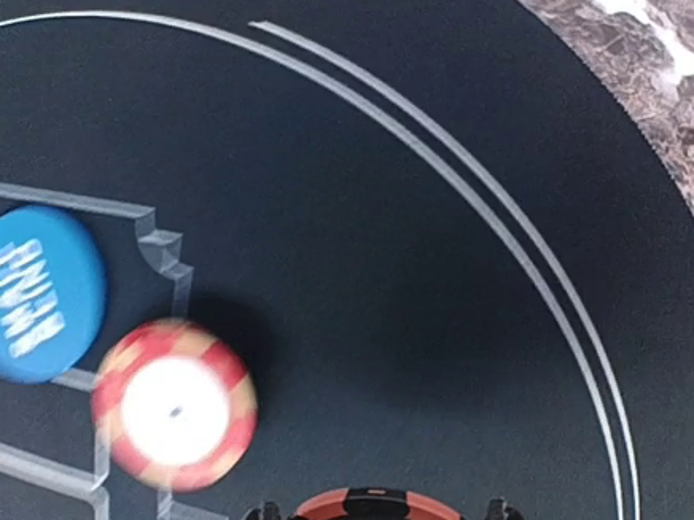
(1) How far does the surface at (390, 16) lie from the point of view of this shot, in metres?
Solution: 0.138 m
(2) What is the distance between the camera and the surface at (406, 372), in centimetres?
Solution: 14.1 cm
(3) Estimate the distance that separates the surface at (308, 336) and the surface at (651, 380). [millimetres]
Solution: 100 mm
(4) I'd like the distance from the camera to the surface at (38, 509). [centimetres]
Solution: 14.5 cm
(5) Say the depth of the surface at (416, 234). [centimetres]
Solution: 14.0 cm
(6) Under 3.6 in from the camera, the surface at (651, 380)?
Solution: No
